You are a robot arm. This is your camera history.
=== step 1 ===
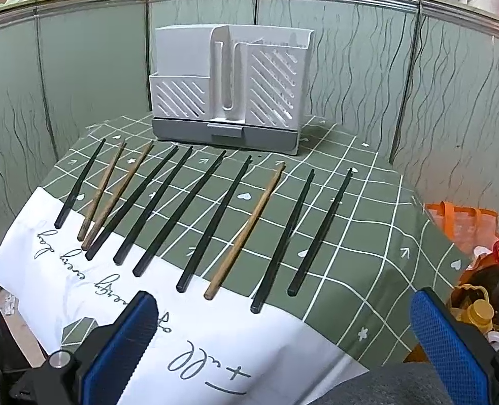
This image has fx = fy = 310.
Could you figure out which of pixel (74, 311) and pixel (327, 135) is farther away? Given pixel (74, 311) and pixel (327, 135), the farther one from the lens is pixel (327, 135).
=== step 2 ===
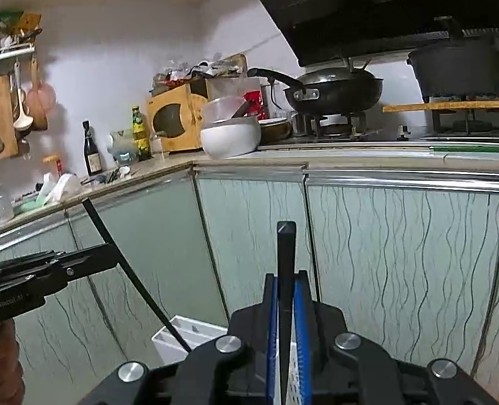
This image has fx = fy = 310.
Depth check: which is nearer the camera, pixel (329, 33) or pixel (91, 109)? In the comparison between pixel (329, 33) and pixel (91, 109), the closer to the camera is pixel (329, 33).
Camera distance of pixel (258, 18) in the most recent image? From where the picture was taken, pixel (258, 18) in the most recent image is about 135.1cm away.
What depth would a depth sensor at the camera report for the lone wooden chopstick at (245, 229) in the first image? Relative to the camera, the lone wooden chopstick at (245, 229) in the first image sits at a depth of 31.3cm.
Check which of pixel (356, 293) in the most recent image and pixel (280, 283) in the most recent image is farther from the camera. Between pixel (356, 293) in the most recent image and pixel (280, 283) in the most recent image, the more distant from the lens is pixel (356, 293) in the most recent image.
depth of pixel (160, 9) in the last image Relative to the camera, pixel (160, 9) in the last image sits at a depth of 144.7cm.
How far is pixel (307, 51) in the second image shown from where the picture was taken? Seen from the camera, pixel (307, 51) in the second image shown lies at a depth of 115.6cm.
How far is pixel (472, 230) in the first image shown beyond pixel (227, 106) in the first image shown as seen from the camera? The additional distance from the camera to pixel (472, 230) in the first image shown, beyond pixel (227, 106) in the first image shown, is 18.8cm.
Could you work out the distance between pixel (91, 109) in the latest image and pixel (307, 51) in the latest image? Measured in 3D, the distance from pixel (91, 109) in the latest image to pixel (307, 51) in the latest image is 99.2cm.
